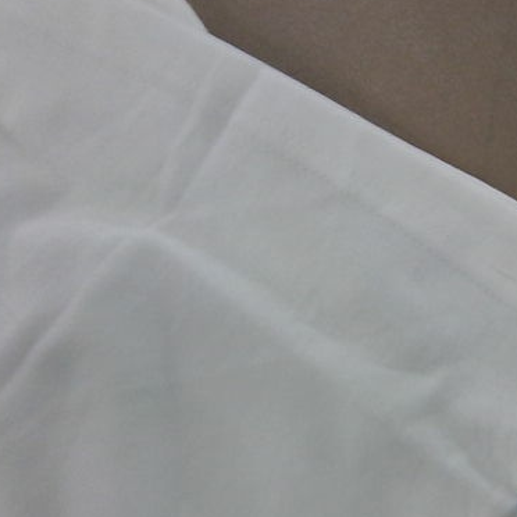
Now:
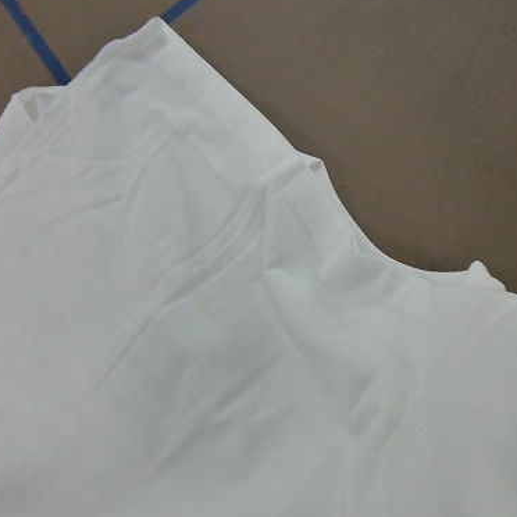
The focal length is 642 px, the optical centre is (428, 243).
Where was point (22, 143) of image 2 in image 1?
out of view
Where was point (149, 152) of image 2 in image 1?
out of view
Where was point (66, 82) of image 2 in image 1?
out of view
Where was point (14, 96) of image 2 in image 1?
out of view
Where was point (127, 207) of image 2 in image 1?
out of view
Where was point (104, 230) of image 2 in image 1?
out of view
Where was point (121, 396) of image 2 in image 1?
out of view
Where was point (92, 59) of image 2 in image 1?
out of view
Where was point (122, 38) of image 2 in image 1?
out of view
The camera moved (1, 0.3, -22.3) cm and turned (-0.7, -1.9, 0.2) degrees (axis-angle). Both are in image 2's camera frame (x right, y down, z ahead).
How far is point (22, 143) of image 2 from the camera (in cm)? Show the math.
Same point in image 1: out of view, so can't triangulate
Estimated depth ≈ 45.2 cm
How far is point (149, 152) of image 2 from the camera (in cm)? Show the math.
Same point in image 1: out of view, so can't triangulate
Estimated depth ≈ 43.4 cm
